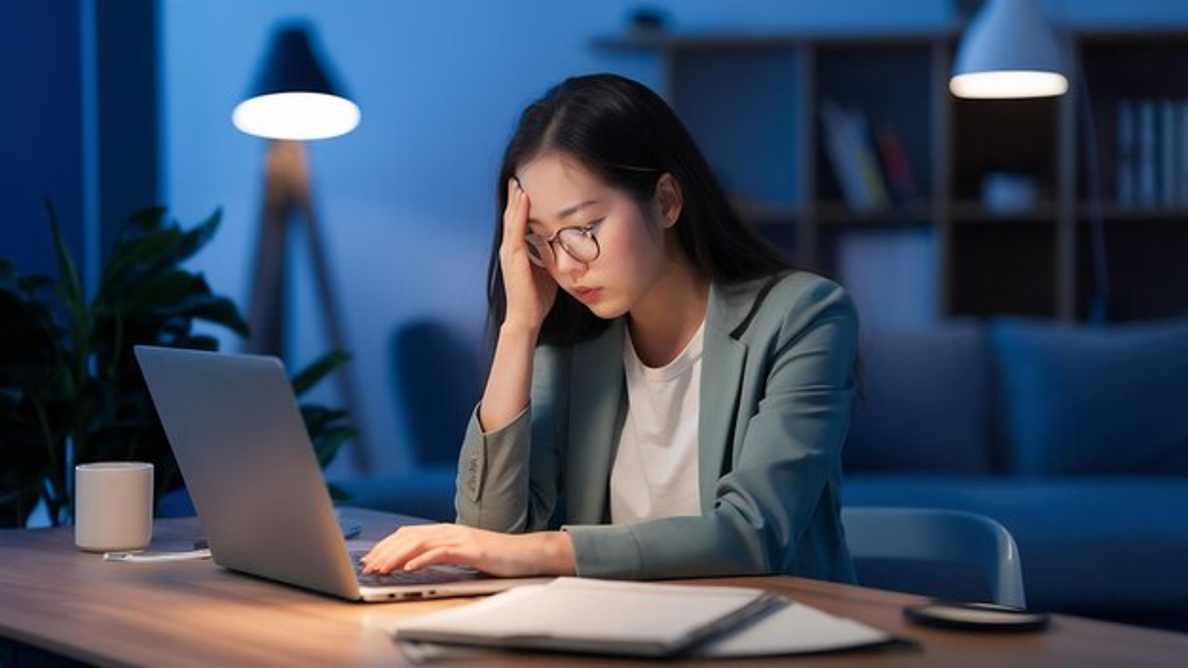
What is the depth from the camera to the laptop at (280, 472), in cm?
225.2
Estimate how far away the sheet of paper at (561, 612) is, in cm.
198.3
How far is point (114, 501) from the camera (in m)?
2.556
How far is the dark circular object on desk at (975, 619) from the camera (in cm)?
204.2
